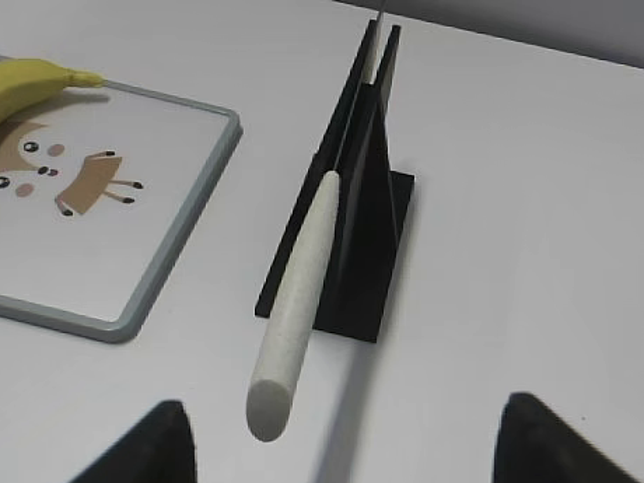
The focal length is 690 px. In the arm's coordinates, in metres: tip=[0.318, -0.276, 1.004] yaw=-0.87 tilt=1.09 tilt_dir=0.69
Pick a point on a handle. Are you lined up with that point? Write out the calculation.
Handle: pixel (277, 370)
Going straight down, the gripper lands: below the image
Offset right in the image ~ -0.024 m
Offset up in the image ~ 0.095 m
Image right, in the arm's axes = (cos(yaw), sin(yaw)) = (cos(-0.87), sin(-0.87)) = (0.645, -0.764)
Image up, in the arm's axes = (-sin(yaw), cos(yaw)) = (0.764, 0.645)
Move = offset right * image right + offset up * image up = -0.024 * (0.645, -0.764) + 0.095 * (0.764, 0.645) = (0.057, 0.080) m
Goal = tip + move = (0.318, -0.276) + (0.057, 0.080) = (0.375, -0.196) m
Distance to move = sqrt(0.057**2 + 0.080**2) = 0.098 m
Lined up (within 0.02 m)? 0.098 >= 0.02, so no
